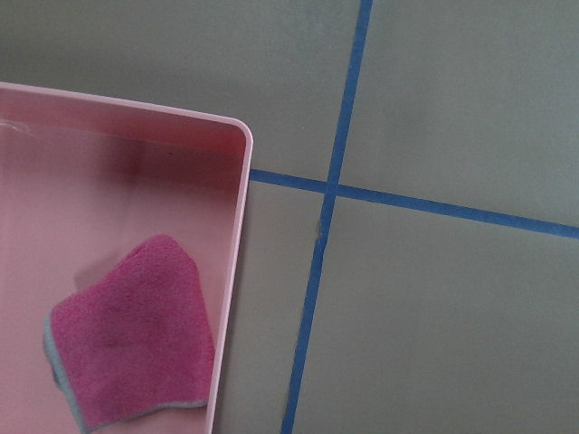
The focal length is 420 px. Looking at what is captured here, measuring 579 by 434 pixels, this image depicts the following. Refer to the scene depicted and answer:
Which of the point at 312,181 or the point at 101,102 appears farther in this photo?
the point at 312,181

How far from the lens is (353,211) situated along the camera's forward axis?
36.5 centimetres

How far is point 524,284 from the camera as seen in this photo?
1.211 feet

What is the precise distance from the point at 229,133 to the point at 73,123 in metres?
0.14

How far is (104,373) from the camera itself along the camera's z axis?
0.33 metres

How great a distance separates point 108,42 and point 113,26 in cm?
1.5

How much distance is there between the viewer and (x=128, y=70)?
359mm

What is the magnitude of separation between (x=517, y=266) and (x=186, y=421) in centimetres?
32.2

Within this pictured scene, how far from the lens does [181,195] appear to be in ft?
1.18

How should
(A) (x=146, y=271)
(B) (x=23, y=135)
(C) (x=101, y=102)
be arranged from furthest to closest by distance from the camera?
(B) (x=23, y=135) → (A) (x=146, y=271) → (C) (x=101, y=102)

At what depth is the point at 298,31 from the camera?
1.182 feet

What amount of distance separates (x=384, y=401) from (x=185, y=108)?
311 mm

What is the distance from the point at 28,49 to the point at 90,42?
0.05m

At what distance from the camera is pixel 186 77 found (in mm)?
360

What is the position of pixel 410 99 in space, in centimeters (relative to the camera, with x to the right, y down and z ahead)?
(10.4, -10.1, 36.3)

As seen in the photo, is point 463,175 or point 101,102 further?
point 463,175

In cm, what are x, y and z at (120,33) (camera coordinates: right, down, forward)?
(-14.6, -15.7, 35.8)

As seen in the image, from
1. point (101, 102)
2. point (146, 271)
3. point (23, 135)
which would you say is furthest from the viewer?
point (23, 135)

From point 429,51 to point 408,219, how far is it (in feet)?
0.48

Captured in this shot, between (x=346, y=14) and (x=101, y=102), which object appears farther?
(x=346, y=14)

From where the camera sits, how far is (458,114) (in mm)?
364

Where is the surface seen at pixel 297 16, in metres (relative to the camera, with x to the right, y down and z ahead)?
(0.006, -0.171, 0.360)

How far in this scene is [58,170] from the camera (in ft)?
1.17
